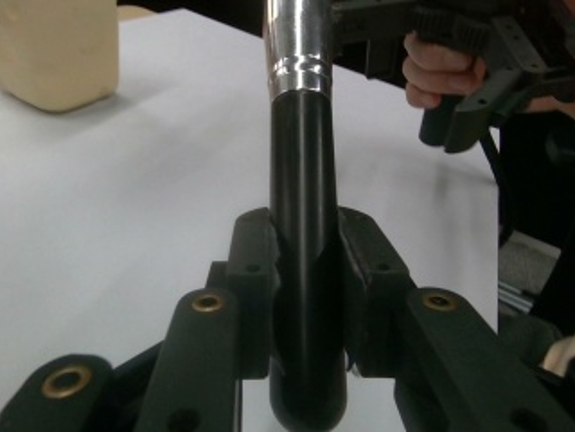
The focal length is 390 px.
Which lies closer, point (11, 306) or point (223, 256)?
point (11, 306)

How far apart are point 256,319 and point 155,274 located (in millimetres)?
150

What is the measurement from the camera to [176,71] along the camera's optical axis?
16.59 inches

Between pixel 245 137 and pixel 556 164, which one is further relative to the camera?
pixel 556 164

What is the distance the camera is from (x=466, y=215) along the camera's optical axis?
1.114 ft

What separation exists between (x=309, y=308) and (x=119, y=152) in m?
0.25

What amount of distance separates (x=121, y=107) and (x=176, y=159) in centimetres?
9.0

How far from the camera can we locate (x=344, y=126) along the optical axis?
415 millimetres

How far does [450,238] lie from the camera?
307mm

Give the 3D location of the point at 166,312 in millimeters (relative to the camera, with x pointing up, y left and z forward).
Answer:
(-49, 62, 194)

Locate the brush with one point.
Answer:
[297,54]

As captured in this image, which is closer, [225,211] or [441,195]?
[225,211]

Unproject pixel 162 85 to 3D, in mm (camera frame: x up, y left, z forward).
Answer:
(132, 126, 386)

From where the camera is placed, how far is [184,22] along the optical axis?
1.822 ft

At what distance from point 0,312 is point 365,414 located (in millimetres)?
176

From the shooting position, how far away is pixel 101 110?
1.059ft

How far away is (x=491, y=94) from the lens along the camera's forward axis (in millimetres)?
159

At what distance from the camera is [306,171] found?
3.85 inches
